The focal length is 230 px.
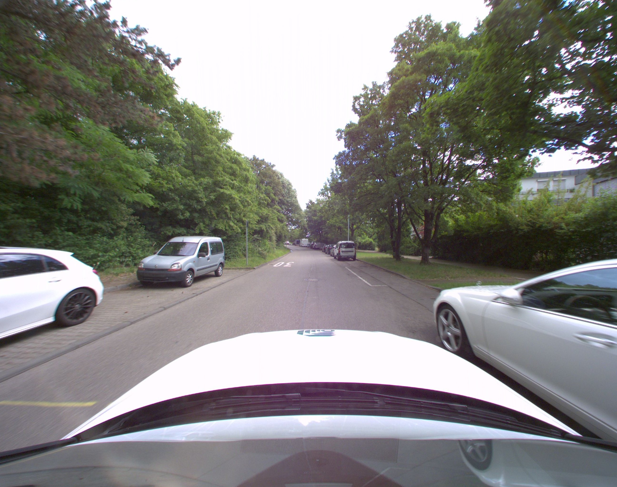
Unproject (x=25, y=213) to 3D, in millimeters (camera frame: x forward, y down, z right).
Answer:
(7492, -922, -9322)

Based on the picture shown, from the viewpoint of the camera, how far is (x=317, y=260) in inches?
840

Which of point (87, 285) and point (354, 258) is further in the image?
point (354, 258)

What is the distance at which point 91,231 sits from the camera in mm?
8834

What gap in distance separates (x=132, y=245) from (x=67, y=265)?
765 cm

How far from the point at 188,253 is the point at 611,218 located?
1659 cm

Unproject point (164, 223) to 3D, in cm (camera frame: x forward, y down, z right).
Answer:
(1348, -105, -868)

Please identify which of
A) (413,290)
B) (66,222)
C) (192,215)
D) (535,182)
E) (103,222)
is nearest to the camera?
(413,290)

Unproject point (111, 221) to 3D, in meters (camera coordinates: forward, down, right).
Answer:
(9.91, -0.86, -8.66)

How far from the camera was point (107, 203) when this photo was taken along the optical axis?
29.5 ft

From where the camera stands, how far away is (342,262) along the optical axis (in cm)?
1881

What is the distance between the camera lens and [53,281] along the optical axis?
3831 millimetres

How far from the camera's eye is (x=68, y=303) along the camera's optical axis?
4105mm

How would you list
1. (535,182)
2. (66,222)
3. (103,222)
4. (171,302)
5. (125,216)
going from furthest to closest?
1. (535,182)
2. (125,216)
3. (103,222)
4. (66,222)
5. (171,302)

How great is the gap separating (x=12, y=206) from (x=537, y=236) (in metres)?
20.4

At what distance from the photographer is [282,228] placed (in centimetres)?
3891

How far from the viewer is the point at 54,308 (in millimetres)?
3834

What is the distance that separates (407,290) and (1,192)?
12911 millimetres

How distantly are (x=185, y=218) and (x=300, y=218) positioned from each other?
36067 mm

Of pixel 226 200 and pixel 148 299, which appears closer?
pixel 148 299

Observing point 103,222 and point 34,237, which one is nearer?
point 34,237

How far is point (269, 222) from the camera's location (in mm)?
22929

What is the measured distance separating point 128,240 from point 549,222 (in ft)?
65.4
